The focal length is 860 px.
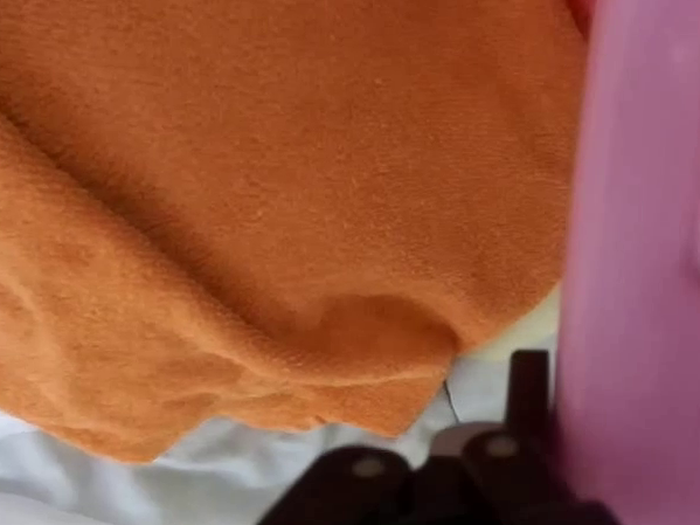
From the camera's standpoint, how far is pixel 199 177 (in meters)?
0.26

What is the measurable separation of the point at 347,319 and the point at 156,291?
0.08 m

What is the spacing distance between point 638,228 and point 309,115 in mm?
143

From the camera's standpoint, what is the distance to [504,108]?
283 millimetres

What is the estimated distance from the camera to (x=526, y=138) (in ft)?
0.96

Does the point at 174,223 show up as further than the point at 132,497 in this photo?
No

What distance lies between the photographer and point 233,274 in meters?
0.28

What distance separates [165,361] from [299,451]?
0.630 feet

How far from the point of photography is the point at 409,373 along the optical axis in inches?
14.51

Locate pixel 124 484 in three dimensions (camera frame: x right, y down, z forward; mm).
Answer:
(-114, 115, 463)

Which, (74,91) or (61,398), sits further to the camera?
(61,398)

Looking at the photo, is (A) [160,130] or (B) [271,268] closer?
(A) [160,130]

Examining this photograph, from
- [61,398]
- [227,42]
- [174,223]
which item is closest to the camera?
[227,42]

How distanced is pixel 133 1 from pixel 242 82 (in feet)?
0.11

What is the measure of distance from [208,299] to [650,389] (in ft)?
0.55

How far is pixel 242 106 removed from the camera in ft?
0.81

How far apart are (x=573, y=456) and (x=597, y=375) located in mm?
14

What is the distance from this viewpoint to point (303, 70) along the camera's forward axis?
0.25 metres

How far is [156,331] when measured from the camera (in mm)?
286

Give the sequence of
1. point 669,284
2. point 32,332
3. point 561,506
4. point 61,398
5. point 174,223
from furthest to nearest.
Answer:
1. point 61,398
2. point 32,332
3. point 174,223
4. point 669,284
5. point 561,506

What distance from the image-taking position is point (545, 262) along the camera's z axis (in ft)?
1.11

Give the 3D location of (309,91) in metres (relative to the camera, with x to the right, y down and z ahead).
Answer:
(-0.011, -0.048, 0.252)

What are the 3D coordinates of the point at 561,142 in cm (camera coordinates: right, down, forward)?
(7.5, -4.3, 29.9)
